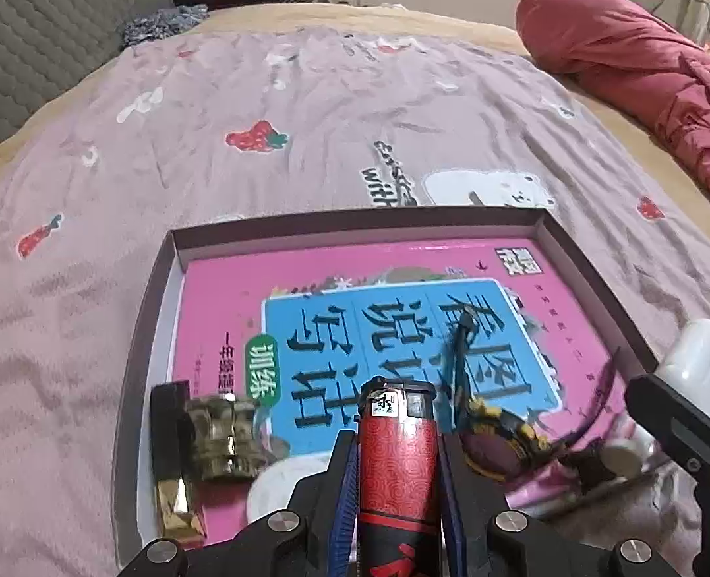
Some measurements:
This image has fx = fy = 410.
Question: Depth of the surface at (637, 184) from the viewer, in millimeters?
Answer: about 463 mm

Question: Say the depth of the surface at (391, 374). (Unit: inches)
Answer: about 8.9 in

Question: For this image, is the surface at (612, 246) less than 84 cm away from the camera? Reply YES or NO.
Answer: YES

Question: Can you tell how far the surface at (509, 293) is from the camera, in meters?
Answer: about 0.282 m

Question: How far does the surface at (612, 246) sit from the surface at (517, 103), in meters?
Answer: about 0.374 m

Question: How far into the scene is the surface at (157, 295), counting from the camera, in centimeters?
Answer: about 24.5 cm

